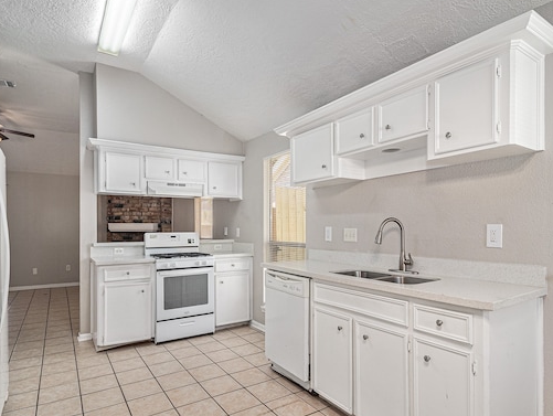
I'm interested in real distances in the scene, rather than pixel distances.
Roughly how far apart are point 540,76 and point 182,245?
3.58m

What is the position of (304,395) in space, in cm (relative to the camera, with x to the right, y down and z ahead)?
(21, 142, 251)

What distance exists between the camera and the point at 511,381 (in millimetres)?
1669

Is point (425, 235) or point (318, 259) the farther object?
point (318, 259)

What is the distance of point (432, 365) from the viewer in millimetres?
1716

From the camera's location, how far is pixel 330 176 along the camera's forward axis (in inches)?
110

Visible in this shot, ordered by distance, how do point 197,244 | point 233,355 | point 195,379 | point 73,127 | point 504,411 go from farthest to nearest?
1. point 73,127
2. point 197,244
3. point 233,355
4. point 195,379
5. point 504,411

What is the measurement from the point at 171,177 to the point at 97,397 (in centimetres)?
252

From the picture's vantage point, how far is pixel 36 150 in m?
6.22

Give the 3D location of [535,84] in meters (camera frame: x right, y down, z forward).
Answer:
(1.32, -0.62, 1.91)

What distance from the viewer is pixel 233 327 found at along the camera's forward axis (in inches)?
164

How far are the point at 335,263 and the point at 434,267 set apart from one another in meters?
0.93

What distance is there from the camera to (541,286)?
1.87 m

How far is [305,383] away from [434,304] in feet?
4.28

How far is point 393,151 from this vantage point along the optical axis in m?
2.61

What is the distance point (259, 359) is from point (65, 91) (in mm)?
4214

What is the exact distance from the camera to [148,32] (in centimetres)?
329

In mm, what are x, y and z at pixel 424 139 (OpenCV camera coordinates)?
(908, -416, 2233)

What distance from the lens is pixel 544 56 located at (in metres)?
1.94

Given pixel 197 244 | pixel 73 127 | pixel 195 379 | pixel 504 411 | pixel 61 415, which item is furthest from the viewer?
pixel 73 127

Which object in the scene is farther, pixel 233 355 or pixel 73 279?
pixel 73 279

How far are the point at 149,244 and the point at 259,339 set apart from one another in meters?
1.71
